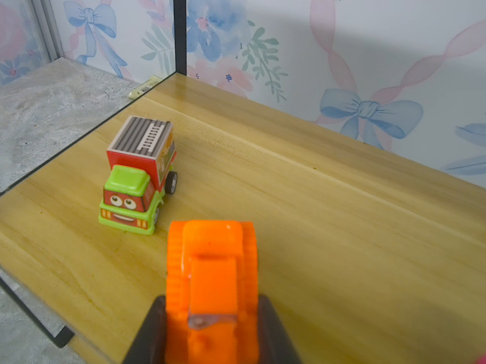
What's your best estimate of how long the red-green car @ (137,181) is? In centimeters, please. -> approximately 5.6 centimetres
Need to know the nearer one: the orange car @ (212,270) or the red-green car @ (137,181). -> the orange car
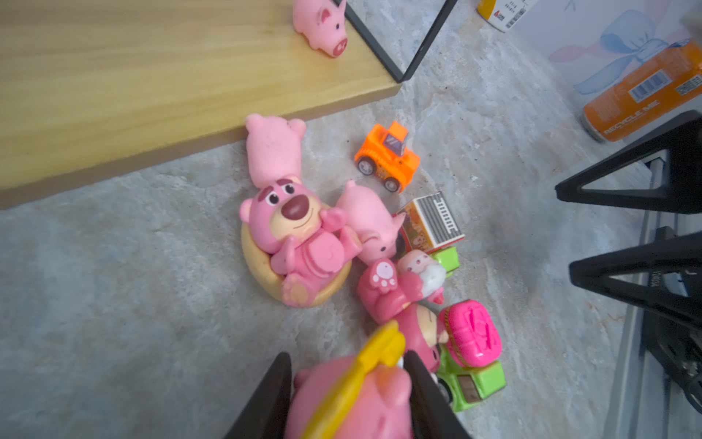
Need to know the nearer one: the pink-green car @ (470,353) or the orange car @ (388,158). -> the pink-green car
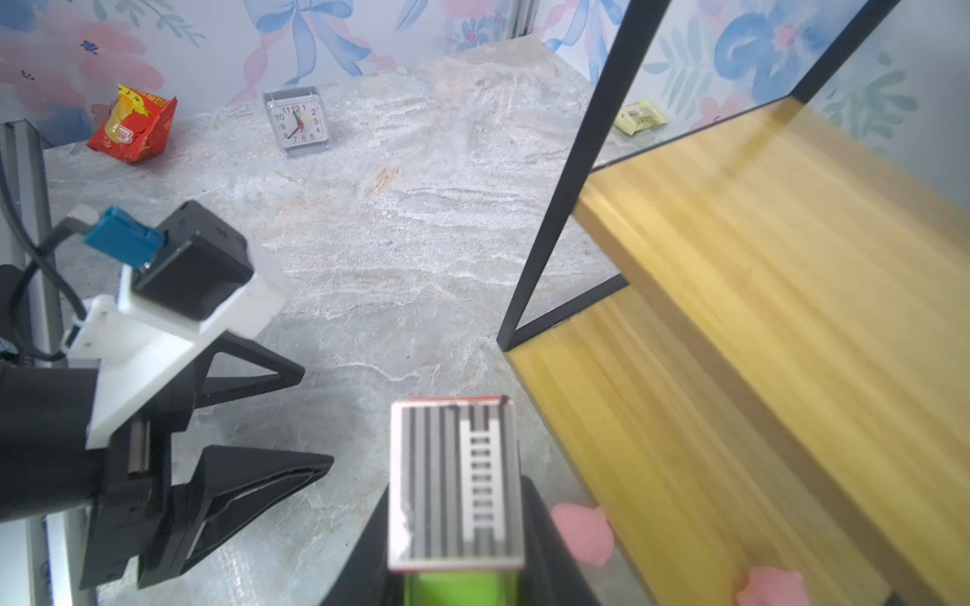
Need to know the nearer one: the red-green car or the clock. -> the red-green car
